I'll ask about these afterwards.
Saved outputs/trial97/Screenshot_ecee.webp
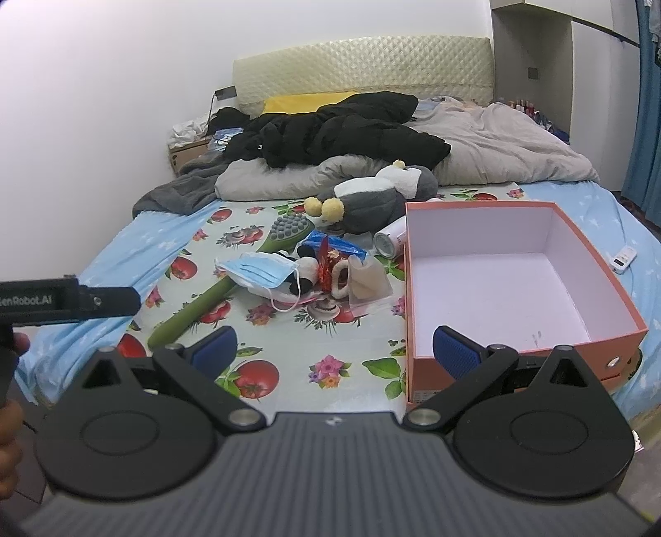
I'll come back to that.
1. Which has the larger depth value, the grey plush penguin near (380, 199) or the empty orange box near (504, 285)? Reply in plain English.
The grey plush penguin is further.
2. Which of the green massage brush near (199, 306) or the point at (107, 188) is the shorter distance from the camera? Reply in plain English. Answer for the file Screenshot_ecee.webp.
The nearer one is the green massage brush near (199, 306).
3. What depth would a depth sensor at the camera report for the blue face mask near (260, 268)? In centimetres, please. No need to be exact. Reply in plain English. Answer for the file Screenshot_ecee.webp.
Around 55 centimetres.
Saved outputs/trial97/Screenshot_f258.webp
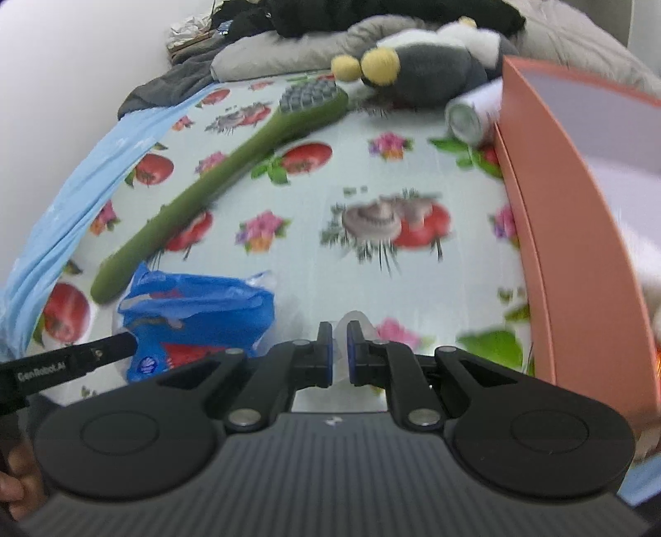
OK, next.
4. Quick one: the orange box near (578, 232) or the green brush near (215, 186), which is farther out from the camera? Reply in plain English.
The green brush is further away.
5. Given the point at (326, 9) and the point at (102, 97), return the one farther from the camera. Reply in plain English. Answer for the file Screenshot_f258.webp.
The point at (102, 97), I'd say.
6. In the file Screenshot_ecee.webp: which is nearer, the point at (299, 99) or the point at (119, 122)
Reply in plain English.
It looks like the point at (119, 122) is nearer.
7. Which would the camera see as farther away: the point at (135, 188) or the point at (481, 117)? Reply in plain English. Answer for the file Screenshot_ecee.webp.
The point at (135, 188), I'd say.
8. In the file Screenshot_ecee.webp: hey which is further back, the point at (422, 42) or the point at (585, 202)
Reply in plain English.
My answer is the point at (422, 42).
